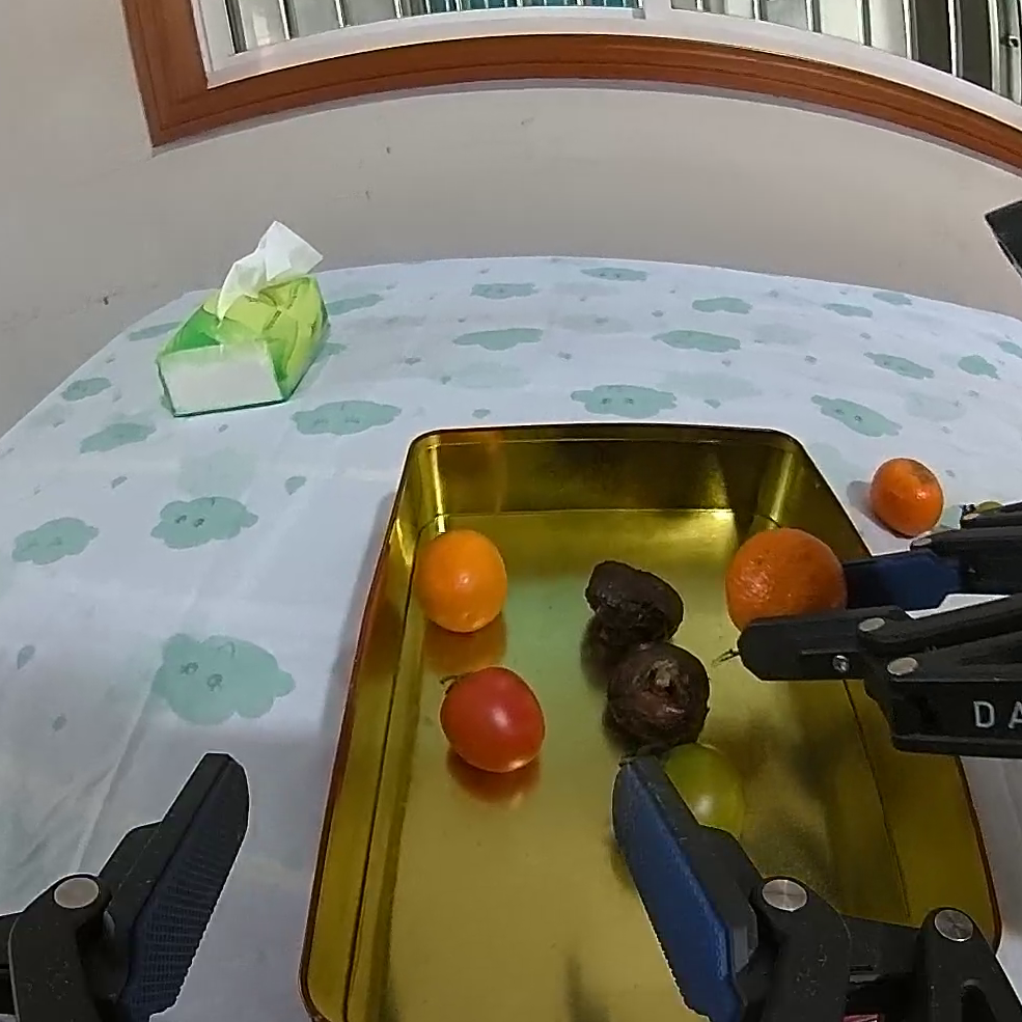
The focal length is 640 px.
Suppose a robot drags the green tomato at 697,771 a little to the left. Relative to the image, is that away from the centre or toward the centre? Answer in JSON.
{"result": "toward the centre"}

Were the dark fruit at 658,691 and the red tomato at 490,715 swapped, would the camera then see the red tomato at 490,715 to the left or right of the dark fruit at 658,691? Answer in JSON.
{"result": "right"}

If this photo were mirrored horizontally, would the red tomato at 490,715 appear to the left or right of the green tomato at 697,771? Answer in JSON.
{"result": "right"}

